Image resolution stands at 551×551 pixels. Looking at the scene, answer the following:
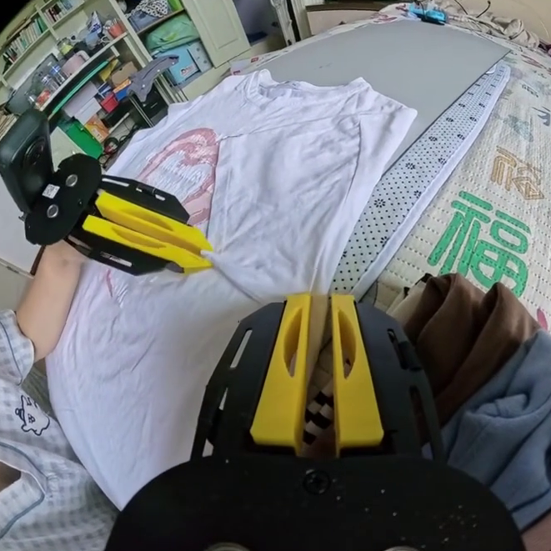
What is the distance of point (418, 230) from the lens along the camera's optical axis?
276 mm

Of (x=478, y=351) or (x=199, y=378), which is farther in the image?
(x=199, y=378)

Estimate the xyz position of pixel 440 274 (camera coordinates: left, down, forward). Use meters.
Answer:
(-0.201, -0.006, 0.243)

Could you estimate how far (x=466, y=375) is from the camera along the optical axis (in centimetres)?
11.5

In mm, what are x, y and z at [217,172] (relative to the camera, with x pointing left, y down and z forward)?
(115, -198, 430)

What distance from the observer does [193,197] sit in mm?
422

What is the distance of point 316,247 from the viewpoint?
11.89 inches

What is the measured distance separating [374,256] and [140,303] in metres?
0.370

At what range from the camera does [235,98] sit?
57.0cm

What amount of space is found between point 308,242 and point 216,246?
0.139m

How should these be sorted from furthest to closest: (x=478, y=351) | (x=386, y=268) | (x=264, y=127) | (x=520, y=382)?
1. (x=264, y=127)
2. (x=386, y=268)
3. (x=478, y=351)
4. (x=520, y=382)

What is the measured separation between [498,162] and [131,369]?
709mm

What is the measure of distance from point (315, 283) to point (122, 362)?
33.8cm

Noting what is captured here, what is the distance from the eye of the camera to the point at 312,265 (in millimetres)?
295

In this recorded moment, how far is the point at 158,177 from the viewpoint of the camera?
50.4cm

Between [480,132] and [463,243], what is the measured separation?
29.3 cm

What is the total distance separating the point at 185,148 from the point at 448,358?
2.098ft

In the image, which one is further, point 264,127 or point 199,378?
point 264,127

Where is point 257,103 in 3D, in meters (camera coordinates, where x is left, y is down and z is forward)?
(0.059, -0.430, 0.513)

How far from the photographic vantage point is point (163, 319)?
0.336 metres

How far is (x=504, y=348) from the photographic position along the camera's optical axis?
4.10 inches

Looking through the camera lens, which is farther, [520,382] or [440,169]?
[440,169]

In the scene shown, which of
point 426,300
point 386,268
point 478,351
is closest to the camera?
point 478,351
